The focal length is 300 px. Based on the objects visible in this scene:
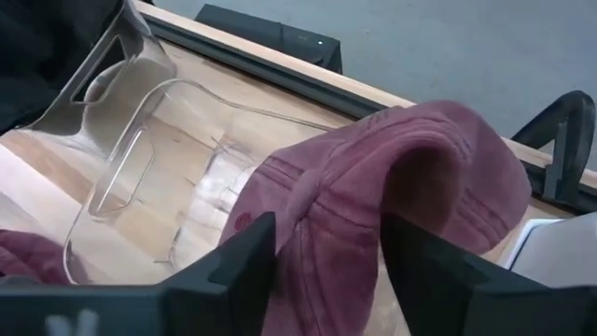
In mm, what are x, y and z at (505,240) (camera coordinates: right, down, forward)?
(169, 58, 247)

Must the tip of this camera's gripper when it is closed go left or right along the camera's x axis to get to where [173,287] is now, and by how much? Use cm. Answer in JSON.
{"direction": "left", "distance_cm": 2.6}

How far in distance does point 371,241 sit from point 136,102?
15.06 inches

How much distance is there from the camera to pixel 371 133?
0.103 m

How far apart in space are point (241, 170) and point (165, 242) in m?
0.108

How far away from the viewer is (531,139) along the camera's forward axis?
0.271 m

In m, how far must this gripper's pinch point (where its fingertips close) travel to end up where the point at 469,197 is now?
0.058

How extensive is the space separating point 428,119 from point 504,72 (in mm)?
1426

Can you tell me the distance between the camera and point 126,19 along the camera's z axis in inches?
11.57

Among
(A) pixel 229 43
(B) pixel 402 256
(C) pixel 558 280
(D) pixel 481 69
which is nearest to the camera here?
(B) pixel 402 256

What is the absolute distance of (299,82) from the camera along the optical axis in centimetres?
33.4

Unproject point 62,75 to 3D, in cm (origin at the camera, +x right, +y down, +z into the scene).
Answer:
(-21.2, -8.4, 26.8)

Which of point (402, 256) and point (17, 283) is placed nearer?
point (402, 256)

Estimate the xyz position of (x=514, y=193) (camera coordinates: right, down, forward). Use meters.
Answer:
(0.088, 0.010, 0.123)

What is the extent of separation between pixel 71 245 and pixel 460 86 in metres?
1.357

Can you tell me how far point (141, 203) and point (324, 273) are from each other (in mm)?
304

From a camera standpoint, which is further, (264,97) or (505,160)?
(264,97)

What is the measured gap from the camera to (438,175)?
10.4cm

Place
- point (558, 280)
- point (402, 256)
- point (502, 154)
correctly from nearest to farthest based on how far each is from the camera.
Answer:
point (402, 256) < point (502, 154) < point (558, 280)

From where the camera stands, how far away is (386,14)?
141.7 centimetres

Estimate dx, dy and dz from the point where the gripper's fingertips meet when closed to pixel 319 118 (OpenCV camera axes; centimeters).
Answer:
(1.1, -7.4, 21.9)

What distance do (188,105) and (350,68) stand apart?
44.29 inches

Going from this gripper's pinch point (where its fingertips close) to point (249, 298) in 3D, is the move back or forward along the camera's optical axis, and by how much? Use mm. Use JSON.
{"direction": "back", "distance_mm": 39}

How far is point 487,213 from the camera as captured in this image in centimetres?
12.2

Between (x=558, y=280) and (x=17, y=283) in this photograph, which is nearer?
(x=558, y=280)

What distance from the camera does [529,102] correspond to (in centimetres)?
116.8

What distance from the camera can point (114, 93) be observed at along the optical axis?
1.283 feet
